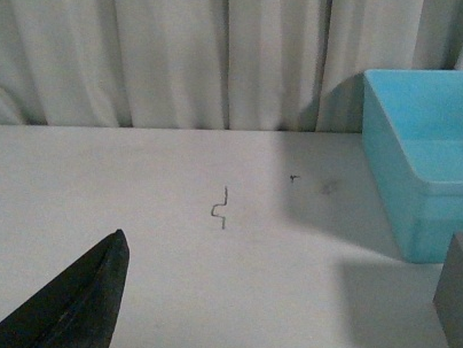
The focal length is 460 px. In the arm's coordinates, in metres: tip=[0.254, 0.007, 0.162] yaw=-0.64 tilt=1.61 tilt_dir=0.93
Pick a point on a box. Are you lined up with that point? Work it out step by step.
Box: pixel (437, 192)
Going straight down, the gripper lands: below the image
Offset right in the image ≈ 0.140 m
Offset up in the image ≈ 0.232 m
Image right, in the arm's axes = (cos(yaw), sin(yaw)) = (cos(-0.64), sin(-0.64)) = (0.802, -0.597)
Image up, in the arm's axes = (-sin(yaw), cos(yaw)) = (0.597, 0.802)
Move = offset right * image right + offset up * image up = 0.140 * (0.802, -0.597) + 0.232 * (0.597, 0.802) = (0.251, 0.102) m
Target = tip + move = (0.254, 0.007) + (0.251, 0.102) = (0.505, 0.109) m
Length of the move = sqrt(0.251^2 + 0.102^2) = 0.271 m
Lined up (within 0.02 m)? 0.271 >= 0.02, so no
